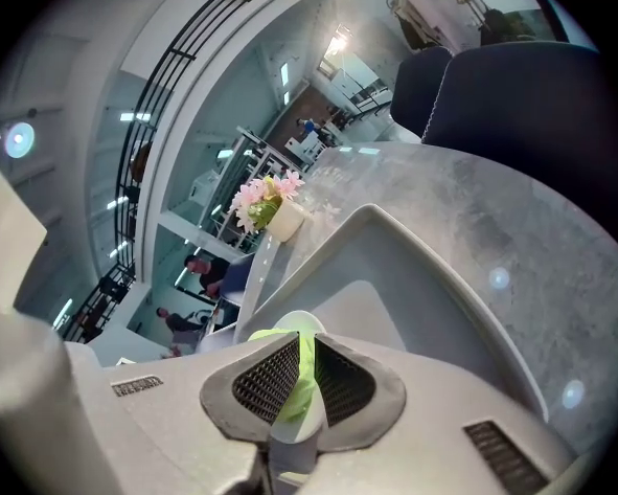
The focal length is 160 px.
I'm trying to tell which is farther from the camera, the spot at (323,271) or the spot at (299,250). Use a full sentence. Answer: Of the spot at (323,271) and the spot at (299,250), the more distant from the viewpoint is the spot at (299,250).
How much distance lies between the spot at (213,237) and the spot at (299,250), point to point? No need to be exact. Use a full sentence. Answer: The spot at (213,237) and the spot at (299,250) sit about 123 inches from each other.
How far does the camera sit from the spot at (373,306)? No need to be exact. Use a full sentence. Answer: The z-distance from the camera to the spot at (373,306) is 5 inches.
In this picture, how far from the camera is the spot at (213,237)? No need to be exact. Use a full sentence. Answer: Measured from the camera, the spot at (213,237) is 112 inches away.
Depth reading at the spot at (433,180)? No need to be exact. Use a full sentence. Answer: The spot at (433,180) sits 6 inches from the camera.
Does the gap between the lens and the spot at (402,265) exceed 2 inches? True or false? Answer: true
